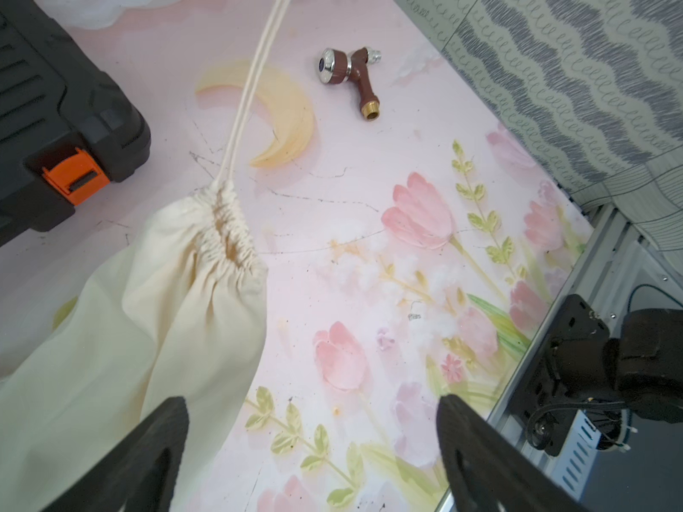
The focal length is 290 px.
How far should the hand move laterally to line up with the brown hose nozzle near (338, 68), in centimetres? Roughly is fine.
right: 4

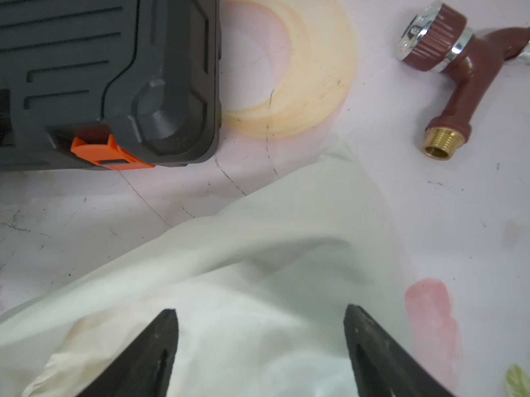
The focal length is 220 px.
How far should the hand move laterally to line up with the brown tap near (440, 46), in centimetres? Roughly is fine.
right: 13

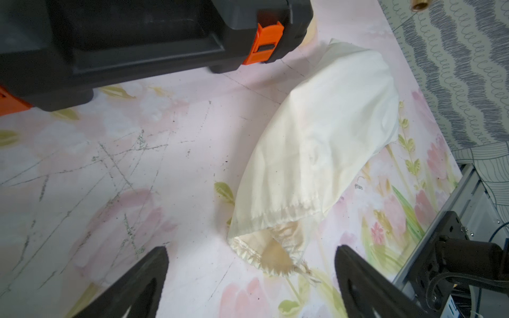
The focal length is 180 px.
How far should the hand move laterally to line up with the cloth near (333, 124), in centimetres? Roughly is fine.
right: 9

